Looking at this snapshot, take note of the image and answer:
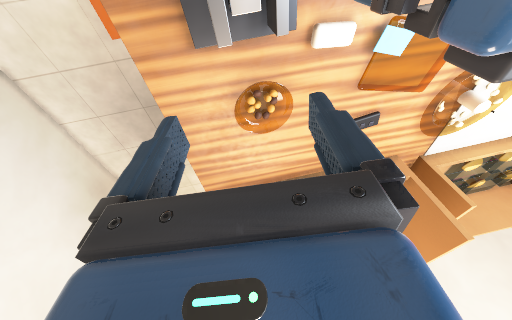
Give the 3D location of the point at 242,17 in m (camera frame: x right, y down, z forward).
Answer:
(-0.030, -0.313, 0.440)

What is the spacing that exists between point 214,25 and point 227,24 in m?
0.02

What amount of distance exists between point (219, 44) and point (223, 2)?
6.7 cm

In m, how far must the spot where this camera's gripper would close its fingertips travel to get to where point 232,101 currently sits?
0.49

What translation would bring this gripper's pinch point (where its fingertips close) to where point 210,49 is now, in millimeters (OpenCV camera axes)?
(-105, -245, 346)

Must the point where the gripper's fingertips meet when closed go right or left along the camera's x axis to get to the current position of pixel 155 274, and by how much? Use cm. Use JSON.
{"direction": "left", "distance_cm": 1.7}

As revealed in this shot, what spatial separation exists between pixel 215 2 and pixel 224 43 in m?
0.07

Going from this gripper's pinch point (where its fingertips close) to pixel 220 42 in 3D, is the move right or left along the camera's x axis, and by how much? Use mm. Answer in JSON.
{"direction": "left", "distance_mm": 61}

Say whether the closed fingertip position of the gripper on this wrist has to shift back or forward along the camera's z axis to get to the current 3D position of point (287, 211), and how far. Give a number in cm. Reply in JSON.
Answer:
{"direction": "back", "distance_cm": 9.1}

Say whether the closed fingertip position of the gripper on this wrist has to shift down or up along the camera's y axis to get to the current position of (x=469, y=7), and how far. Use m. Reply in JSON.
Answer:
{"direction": "up", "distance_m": 0.033}

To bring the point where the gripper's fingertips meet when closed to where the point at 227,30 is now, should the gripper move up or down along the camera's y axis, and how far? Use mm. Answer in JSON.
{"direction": "up", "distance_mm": 216}

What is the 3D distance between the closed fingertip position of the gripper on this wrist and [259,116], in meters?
0.50

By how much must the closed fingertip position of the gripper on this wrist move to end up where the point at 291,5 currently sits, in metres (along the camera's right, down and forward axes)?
(0.086, -0.311, 0.290)

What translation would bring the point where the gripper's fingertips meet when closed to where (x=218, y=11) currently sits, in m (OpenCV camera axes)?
(-0.058, -0.235, 0.205)

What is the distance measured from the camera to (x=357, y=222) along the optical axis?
2.12 inches

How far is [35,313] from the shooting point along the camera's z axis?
0.96 m

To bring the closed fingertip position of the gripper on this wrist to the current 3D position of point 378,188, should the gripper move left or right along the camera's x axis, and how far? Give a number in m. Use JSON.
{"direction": "right", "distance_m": 0.046}

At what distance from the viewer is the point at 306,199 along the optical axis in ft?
0.20

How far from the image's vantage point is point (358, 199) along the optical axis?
5.9 cm

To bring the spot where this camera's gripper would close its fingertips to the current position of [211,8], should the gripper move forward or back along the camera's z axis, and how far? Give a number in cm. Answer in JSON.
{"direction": "forward", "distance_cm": 20.1}
